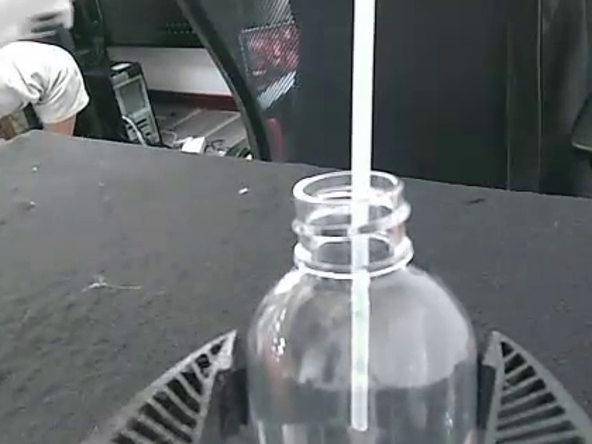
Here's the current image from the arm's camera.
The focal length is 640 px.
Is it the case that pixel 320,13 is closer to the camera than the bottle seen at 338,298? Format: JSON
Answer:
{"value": false}
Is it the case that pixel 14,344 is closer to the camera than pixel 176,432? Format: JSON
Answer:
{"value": false}
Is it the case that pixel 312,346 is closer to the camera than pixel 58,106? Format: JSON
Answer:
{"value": true}
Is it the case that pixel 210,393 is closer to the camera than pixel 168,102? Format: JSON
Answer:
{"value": true}
